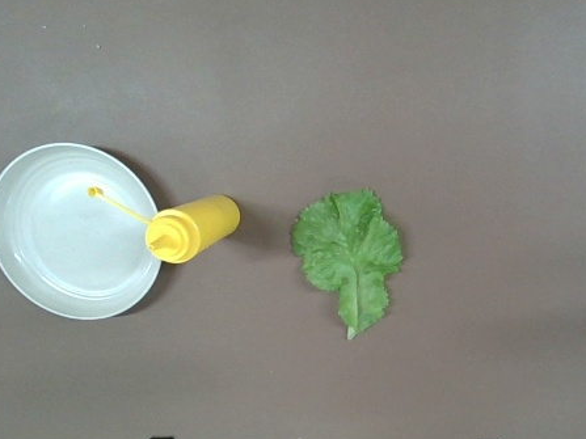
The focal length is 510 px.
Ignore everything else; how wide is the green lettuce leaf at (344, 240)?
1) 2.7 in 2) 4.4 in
2
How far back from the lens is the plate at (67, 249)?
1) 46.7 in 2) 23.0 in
2
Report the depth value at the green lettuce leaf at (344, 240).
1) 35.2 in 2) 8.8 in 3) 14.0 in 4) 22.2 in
4
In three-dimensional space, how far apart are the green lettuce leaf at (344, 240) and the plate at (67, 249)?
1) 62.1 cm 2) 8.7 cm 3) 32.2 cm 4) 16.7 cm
3
